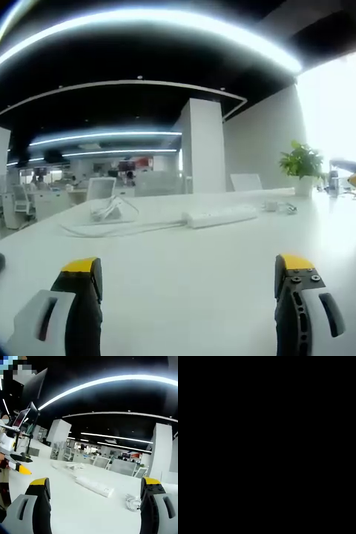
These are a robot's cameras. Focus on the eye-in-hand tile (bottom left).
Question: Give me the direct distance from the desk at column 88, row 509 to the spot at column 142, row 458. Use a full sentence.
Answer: A string stretched from the desk at column 88, row 509 to the spot at column 142, row 458 would measure 523.7 cm.

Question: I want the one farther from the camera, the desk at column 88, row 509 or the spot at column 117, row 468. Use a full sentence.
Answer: From the camera's viewpoint, the farther of the desk at column 88, row 509 and the spot at column 117, row 468 is the spot at column 117, row 468.

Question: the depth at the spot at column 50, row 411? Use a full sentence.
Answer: The spot at column 50, row 411 lies at roughly 434.6 cm from the camera.

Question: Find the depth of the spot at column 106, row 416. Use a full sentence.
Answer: Relative to the camera, the spot at column 106, row 416 sits at a depth of 343.8 cm.

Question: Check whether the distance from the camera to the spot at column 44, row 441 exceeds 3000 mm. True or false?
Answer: true

